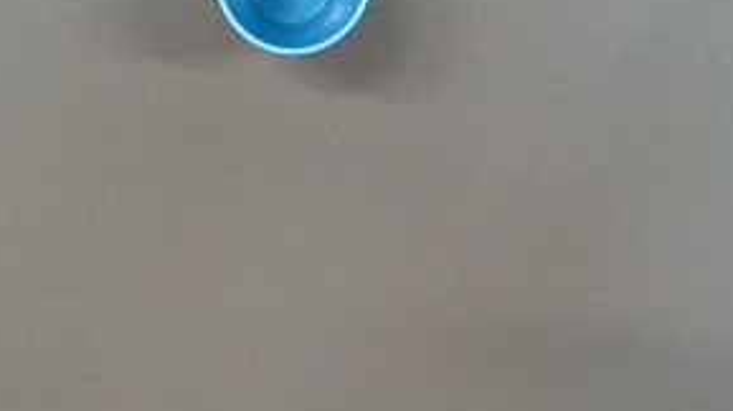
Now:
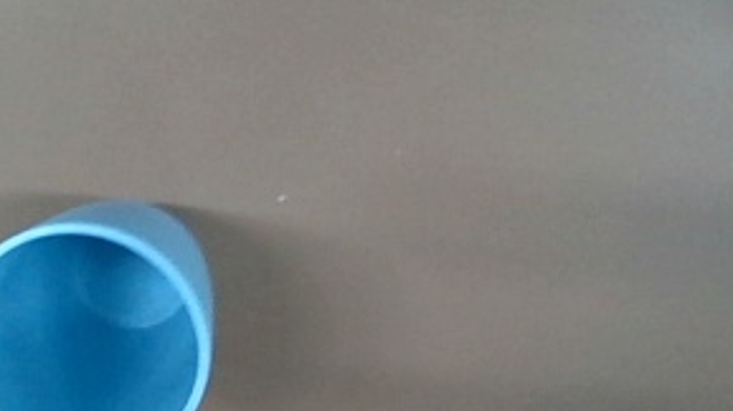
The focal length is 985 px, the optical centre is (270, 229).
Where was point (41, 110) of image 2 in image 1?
out of view
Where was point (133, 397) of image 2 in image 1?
[301, 41]
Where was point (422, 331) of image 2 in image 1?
[477, 36]
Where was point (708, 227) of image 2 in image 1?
out of view
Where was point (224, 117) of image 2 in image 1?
out of view
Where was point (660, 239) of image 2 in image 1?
out of view
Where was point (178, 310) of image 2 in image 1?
[318, 13]
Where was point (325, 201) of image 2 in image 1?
out of view
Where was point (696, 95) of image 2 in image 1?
out of view
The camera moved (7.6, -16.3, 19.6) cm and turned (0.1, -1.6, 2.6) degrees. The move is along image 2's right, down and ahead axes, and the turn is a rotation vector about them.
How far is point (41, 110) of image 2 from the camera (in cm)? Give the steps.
In image 1: out of view, so can't triangulate
Estimated depth ≈ 38.4 cm
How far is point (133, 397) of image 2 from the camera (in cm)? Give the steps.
In image 1: (301, 41)
Lens distortion: small
With the camera's turn undone = (301, 41) rotated by (-0.1, 1.6, -2.6) degrees = (320, 41)
Disparity in y = 41 - 397 = -356 px
Pixels from centre = 41 - 229 = -188 px
Depth = (focal length × move down - pixels from centre × move ahead) / disparity = (985 × (-16.3) - (-188) × 19.6) / (-356) = (-16055.5 - (-3684.8)) / (-356) = -12370.7 / (-356) = 34.7 cm
